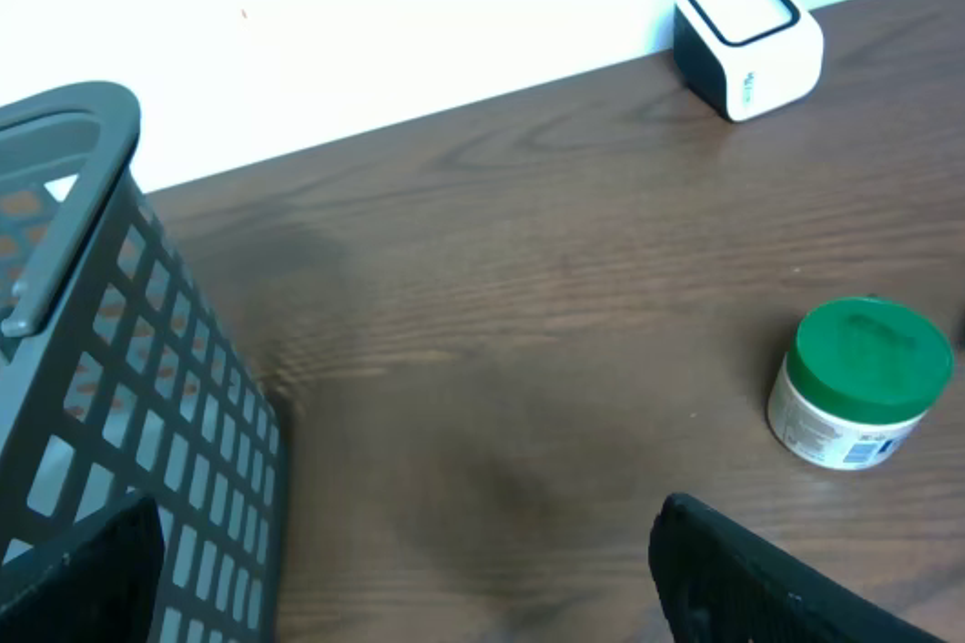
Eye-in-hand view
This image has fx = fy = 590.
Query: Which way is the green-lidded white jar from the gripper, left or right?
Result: right
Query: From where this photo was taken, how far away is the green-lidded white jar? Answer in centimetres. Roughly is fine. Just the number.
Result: 29
